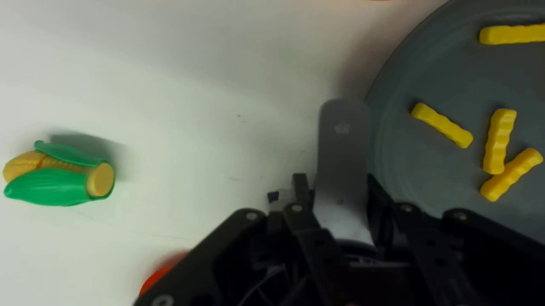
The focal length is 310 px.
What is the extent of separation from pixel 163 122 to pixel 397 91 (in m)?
0.19

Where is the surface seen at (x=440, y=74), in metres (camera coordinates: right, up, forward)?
(0.130, 0.063, 0.244)

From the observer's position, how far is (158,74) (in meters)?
0.24

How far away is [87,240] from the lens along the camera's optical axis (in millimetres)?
283

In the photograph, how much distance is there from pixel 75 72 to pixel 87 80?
0.01 m

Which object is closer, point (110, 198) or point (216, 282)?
point (216, 282)

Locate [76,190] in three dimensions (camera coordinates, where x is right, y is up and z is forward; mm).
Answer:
(-143, -26, 226)

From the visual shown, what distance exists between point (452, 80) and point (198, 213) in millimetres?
237

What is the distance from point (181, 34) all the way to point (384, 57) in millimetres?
157

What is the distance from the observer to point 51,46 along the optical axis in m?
0.24

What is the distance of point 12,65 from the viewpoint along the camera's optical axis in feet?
0.78

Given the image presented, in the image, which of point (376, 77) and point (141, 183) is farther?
point (141, 183)

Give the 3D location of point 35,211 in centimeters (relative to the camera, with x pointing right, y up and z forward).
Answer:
(-20.8, -5.0, 27.3)

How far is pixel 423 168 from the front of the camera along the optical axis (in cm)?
26.4

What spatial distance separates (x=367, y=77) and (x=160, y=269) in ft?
0.82

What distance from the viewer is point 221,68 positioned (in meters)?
0.24

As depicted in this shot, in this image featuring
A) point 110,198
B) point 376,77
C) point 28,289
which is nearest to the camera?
point 376,77

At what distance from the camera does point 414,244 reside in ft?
0.31

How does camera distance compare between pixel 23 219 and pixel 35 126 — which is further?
pixel 23 219

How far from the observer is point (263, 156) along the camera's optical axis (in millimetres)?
264

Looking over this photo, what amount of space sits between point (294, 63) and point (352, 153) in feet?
0.40

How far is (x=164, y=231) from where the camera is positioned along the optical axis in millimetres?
282

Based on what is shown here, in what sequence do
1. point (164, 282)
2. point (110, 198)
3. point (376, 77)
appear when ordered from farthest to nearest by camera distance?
point (110, 198) > point (376, 77) > point (164, 282)
